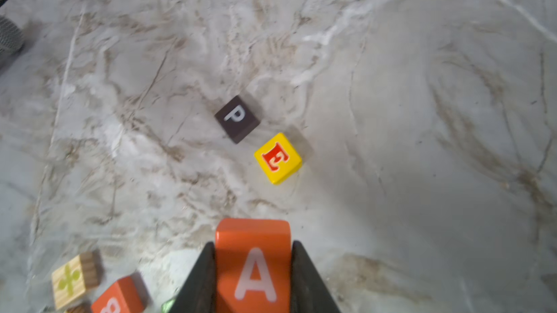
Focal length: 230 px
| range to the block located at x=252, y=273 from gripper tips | 11 mm |
